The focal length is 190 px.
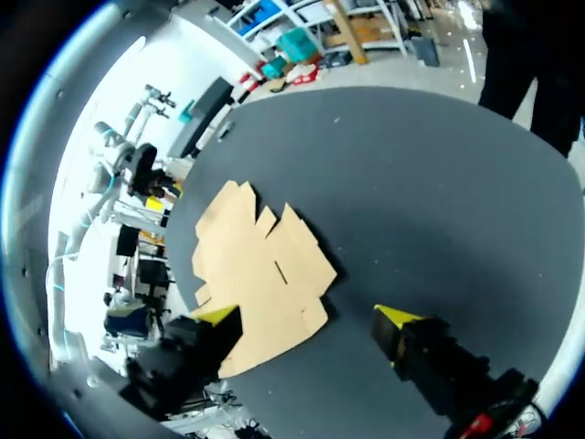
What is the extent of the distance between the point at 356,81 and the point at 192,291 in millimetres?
2114

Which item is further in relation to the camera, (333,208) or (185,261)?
(185,261)

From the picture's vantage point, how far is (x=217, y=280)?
1.223 feet

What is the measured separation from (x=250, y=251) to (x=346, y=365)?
24.4 cm

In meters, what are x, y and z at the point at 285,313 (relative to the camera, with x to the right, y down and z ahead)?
(-0.029, 0.113, 0.260)

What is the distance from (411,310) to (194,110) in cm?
160.4

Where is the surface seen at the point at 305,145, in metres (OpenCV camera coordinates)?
(0.000, -0.172, 0.342)

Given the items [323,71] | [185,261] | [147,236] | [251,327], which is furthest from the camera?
[147,236]

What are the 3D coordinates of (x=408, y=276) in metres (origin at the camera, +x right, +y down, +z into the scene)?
(0.115, 0.047, 0.190)

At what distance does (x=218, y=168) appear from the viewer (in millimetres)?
538

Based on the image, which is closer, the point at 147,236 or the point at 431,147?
the point at 431,147

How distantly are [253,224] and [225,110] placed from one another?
2900 millimetres

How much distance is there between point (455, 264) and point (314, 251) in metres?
0.183

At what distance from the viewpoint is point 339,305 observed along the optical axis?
0.224 meters

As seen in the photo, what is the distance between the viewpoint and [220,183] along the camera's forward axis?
49.0cm

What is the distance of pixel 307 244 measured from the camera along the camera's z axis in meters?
0.272

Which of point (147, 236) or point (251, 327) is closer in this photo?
point (251, 327)

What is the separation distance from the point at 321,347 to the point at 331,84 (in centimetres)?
227.1

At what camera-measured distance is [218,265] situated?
380 mm

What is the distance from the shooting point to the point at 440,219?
0.185 meters

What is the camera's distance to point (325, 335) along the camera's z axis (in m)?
0.221

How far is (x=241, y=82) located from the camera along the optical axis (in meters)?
2.563

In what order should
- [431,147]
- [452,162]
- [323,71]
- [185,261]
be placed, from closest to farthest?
[452,162]
[431,147]
[185,261]
[323,71]
